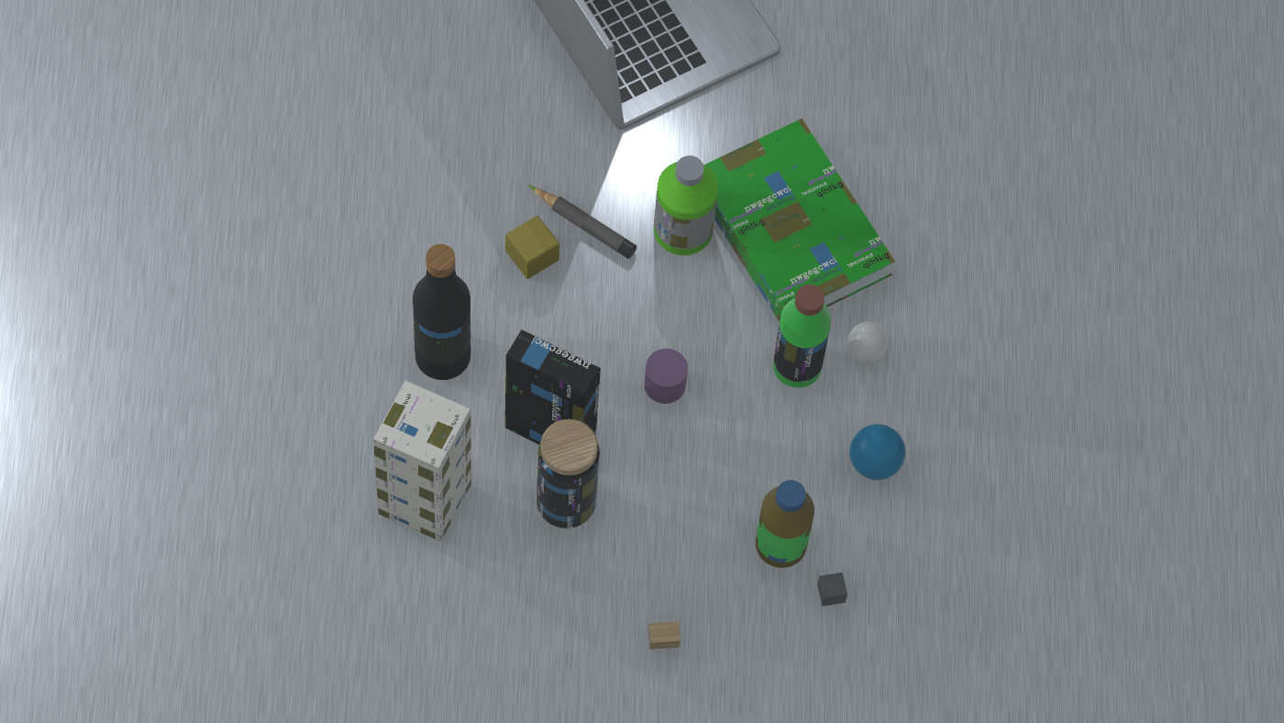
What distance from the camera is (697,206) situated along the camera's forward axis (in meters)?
3.81

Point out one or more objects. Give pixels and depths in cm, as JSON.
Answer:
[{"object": "block", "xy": [832, 589], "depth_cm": 370.8}, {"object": "marker", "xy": [587, 223], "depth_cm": 389.0}]

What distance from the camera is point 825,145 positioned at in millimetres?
3963

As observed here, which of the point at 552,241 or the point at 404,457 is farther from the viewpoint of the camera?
the point at 552,241

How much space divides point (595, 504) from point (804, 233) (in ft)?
1.27

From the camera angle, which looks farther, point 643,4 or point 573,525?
point 643,4

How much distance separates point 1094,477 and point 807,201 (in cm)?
43.5

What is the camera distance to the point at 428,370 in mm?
3807

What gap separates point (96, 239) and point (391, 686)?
612mm

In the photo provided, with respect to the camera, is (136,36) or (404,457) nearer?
(404,457)

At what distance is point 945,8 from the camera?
13.273ft

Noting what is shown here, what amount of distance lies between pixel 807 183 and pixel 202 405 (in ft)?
2.30

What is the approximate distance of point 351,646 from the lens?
3.69m

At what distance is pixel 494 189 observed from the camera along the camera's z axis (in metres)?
3.92

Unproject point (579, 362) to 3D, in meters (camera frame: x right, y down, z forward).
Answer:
(-0.064, 0.001, 3.635)

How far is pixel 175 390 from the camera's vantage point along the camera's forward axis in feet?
12.48

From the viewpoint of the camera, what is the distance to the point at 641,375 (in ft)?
12.57

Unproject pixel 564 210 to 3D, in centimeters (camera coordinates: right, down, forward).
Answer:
(-8.5, -16.5, 389.7)
